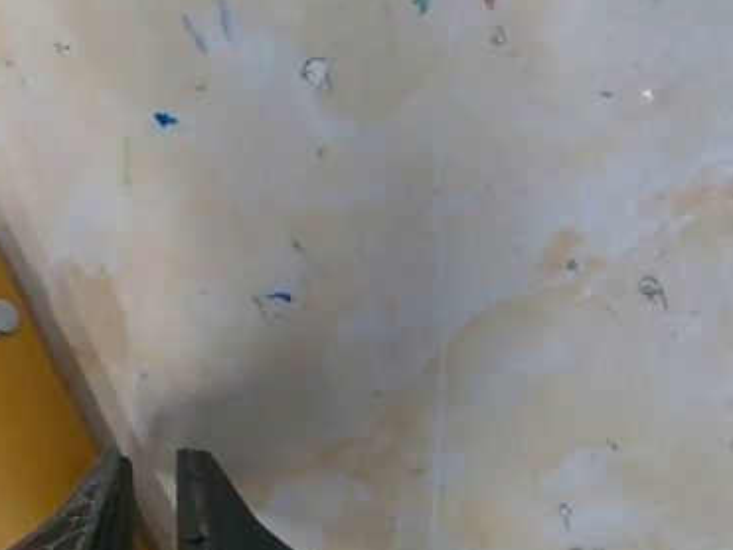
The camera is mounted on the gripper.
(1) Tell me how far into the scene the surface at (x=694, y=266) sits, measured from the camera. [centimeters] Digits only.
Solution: 12.7
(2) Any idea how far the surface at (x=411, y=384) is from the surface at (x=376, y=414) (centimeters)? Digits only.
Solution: 0.8
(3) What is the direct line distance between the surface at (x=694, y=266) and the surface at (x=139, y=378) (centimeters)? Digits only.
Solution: 8.8
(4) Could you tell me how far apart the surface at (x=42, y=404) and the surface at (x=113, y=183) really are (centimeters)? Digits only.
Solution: 4.1
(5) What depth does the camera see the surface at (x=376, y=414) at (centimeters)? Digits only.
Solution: 13.9
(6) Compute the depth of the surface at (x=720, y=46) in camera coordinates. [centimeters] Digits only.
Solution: 12.2
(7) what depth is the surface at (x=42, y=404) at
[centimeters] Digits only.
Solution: 14.4
